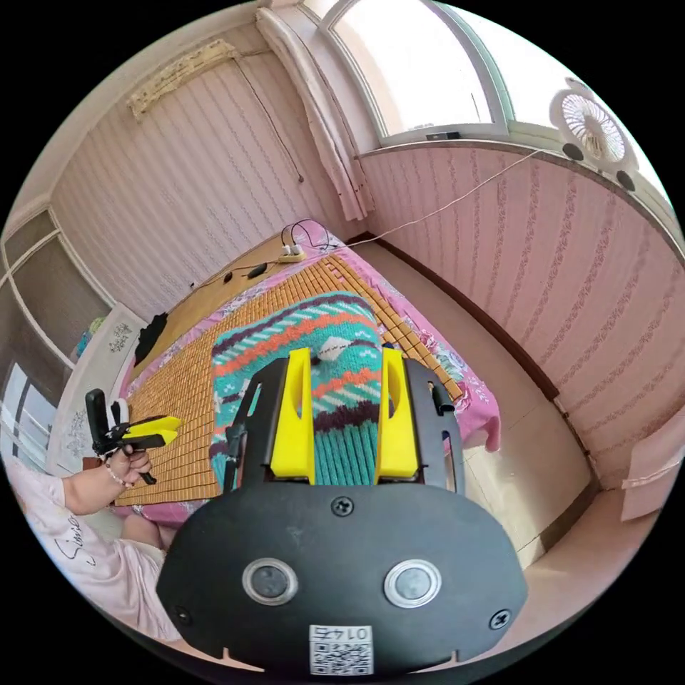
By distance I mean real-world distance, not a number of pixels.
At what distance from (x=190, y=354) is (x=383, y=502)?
4.228ft

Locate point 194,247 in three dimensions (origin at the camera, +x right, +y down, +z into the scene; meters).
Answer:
(-1.550, -1.053, 1.571)

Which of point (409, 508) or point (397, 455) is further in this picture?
point (397, 455)

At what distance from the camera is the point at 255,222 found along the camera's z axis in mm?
1668

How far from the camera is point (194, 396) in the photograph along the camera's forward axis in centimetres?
72.6

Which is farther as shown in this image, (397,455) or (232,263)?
(232,263)

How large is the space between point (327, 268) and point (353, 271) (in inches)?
6.54

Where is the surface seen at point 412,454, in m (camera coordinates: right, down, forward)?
(0.024, 0.037, 0.062)

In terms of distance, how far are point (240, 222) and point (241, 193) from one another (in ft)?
0.983

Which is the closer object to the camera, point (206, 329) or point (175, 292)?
point (206, 329)

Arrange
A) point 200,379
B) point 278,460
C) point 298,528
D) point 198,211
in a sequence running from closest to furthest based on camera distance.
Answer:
point 298,528 < point 278,460 < point 200,379 < point 198,211

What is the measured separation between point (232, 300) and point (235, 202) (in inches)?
47.16

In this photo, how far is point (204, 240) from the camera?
157.9cm

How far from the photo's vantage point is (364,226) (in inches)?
81.05

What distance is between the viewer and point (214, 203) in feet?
4.545

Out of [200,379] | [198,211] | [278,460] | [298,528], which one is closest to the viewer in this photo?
[298,528]

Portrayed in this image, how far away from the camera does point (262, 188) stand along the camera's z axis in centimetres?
146.8

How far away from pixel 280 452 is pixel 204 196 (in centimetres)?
233.8

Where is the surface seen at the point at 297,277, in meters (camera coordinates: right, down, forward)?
(-0.242, -0.365, 0.973)

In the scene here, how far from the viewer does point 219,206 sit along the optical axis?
1425 millimetres

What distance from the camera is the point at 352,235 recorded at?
2.098 meters

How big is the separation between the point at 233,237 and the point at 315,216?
0.876 m

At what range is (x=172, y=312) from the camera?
1.739m
